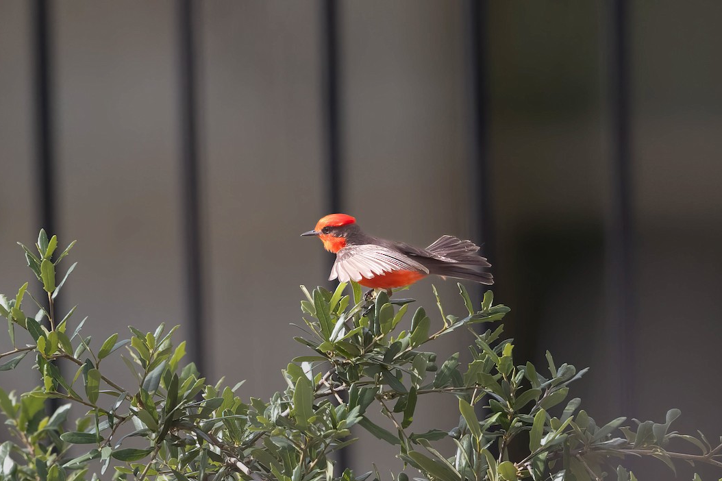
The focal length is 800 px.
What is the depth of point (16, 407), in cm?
67.1
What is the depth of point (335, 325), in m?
0.517
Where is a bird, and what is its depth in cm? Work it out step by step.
Position in the image: (394, 257)
Edge pixels: (301, 234), (490, 274)
Size in pixels = √((490 − 301)² + (274 − 234)²) = 193 px
True size ≈ 13.5 cm
Depth = focal length × true size ÷ size in pixels = 800 × 13.5 ÷ 193 = 56.0 cm
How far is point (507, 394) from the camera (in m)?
0.553
